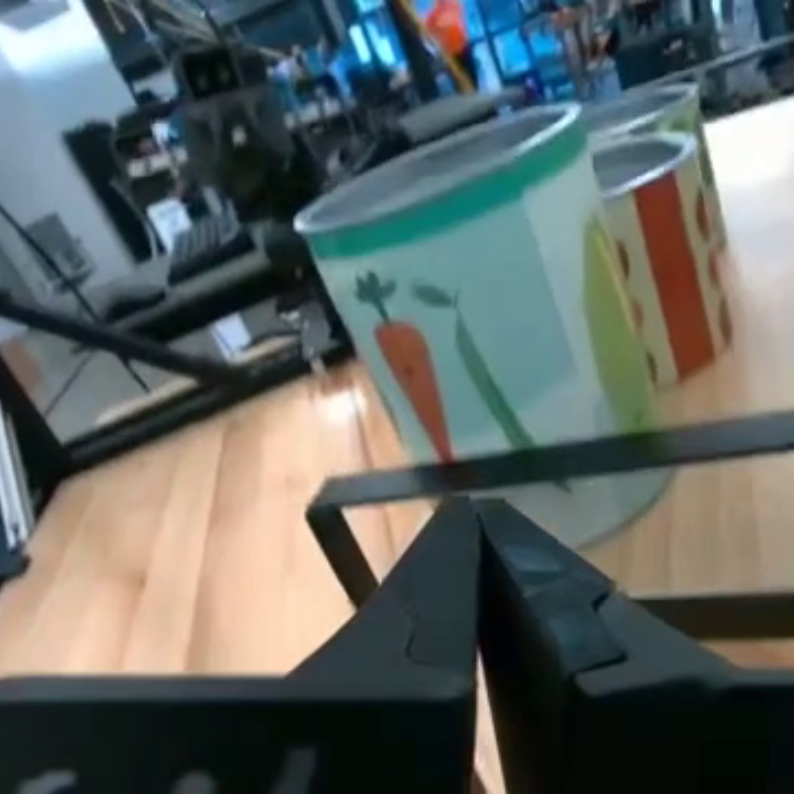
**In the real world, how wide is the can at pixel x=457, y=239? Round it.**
0.06 m

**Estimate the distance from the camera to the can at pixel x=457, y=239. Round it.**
0.13 m

